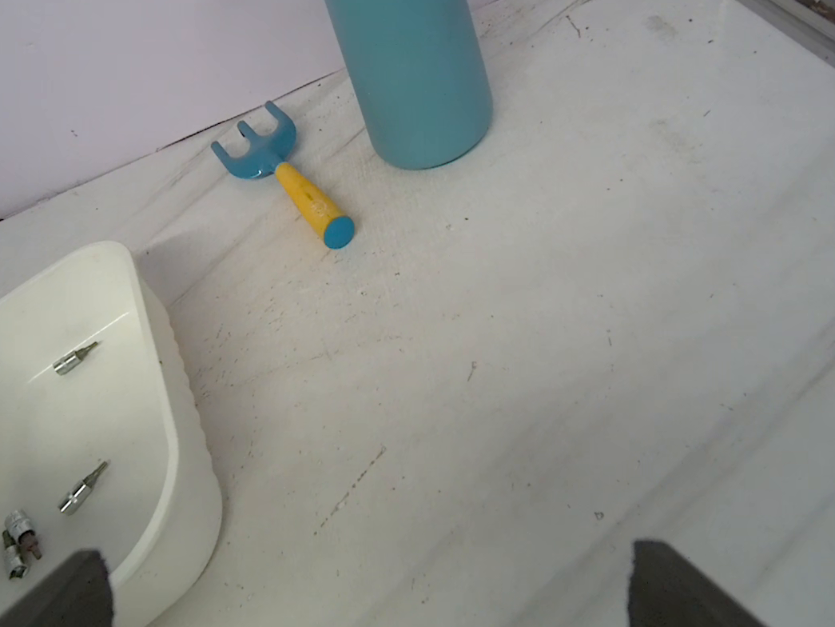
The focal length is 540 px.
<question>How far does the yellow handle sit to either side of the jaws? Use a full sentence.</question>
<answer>Measured left/right from the fingertips, the yellow handle sits 2.9 centimeters to the left.</answer>
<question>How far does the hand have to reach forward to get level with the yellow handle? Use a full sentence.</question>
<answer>The remaining forward travel before the fingers are even with the yellow handle is 29.2 centimeters.</answer>
